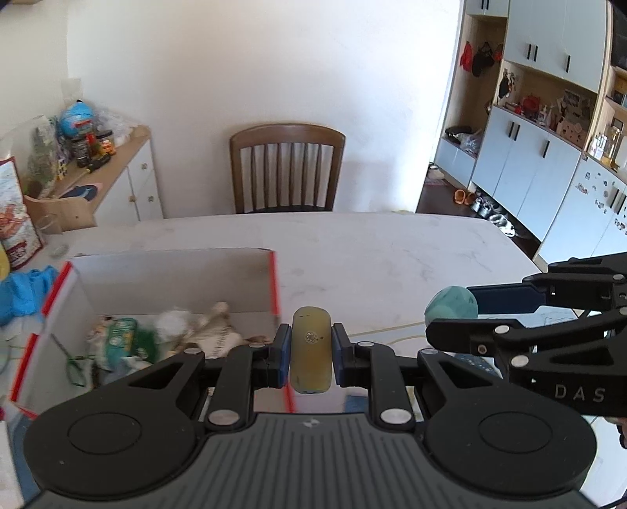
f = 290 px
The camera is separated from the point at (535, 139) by 1622mm.
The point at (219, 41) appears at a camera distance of 805mm.
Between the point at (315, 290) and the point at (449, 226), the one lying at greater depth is the point at (449, 226).
